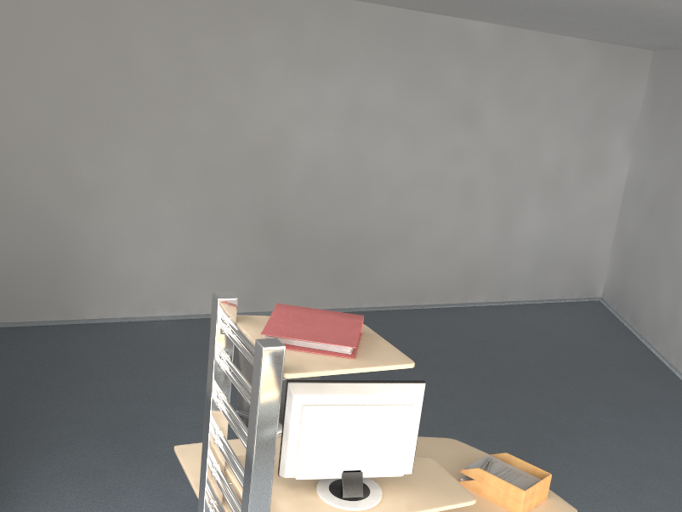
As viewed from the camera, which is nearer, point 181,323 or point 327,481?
point 327,481

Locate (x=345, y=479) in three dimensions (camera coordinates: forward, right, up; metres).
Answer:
(2.73, 0.02, -0.81)

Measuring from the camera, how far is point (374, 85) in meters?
7.22

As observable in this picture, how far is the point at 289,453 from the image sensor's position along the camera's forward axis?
2689 mm

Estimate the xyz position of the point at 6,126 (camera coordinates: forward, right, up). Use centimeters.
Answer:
(597, -260, 101)

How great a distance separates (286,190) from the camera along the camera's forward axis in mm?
7120

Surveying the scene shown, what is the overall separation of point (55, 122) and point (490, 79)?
4.21 meters

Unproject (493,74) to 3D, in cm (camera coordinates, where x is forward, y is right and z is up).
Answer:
(776, 157, 186)

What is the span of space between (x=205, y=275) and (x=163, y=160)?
1.13 metres

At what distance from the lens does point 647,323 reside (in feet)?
25.7

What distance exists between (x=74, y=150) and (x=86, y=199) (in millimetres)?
417

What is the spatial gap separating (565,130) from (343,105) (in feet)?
9.04

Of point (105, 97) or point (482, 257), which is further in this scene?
point (482, 257)

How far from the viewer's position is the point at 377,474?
9.11 ft

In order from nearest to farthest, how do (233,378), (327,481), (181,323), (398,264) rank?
(233,378) → (327,481) → (181,323) → (398,264)

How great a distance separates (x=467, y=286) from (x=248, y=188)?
2.81 metres

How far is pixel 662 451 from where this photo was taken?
537 centimetres

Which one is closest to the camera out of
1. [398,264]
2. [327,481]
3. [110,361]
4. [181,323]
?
[327,481]

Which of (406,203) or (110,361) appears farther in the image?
(406,203)

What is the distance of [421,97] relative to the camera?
24.5 feet

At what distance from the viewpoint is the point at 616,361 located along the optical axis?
281 inches

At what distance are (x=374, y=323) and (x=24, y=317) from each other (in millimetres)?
3179

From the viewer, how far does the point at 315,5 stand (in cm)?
677
